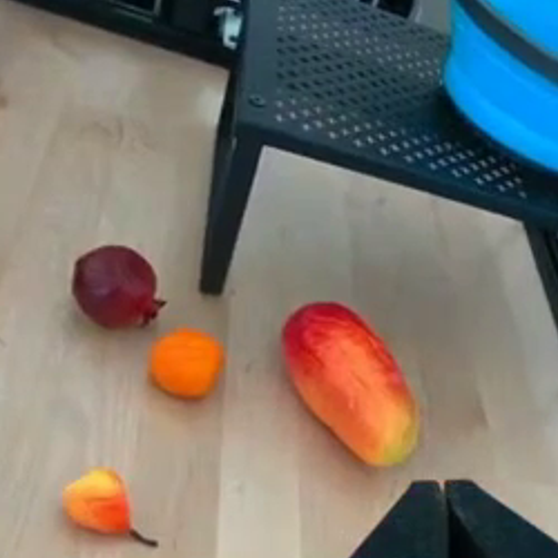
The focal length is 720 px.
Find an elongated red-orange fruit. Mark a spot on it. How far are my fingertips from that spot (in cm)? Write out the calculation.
Where the fingertips would meet: pixel (438, 508), depth ≈ 10.9 cm
Elongated red-orange fruit: pixel (344, 369), depth ≈ 43.0 cm
Forward = object depth − fingertip depth = 43.0 − 10.9 = 32.1 cm
Right of the fingertips ≈ -2.5 cm
Down from the fingertips ≈ -2.8 cm
Total distance = √(forward² + right² + down²) = √(32.1² + (-2.5)² + (-2.8)²) = 32.3 cm
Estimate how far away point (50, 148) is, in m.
0.52
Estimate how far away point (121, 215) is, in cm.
50.7
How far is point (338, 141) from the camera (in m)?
0.41
